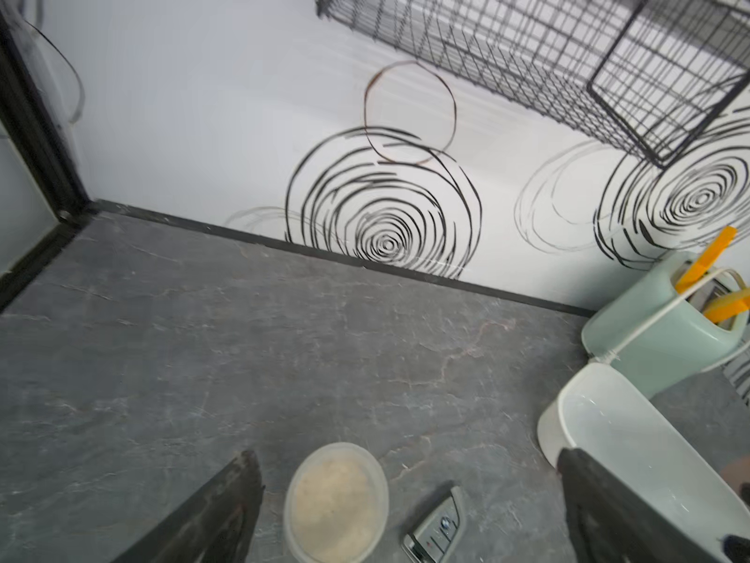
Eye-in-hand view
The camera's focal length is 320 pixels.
### how much sideways and how much vertical for the gripper to target the car key fob
Measure in cm.
1.9 cm to the right; 24.7 cm down

### After a 5 cm push forward along its pointing axis, is the end effector still shy of the car key fob?
yes

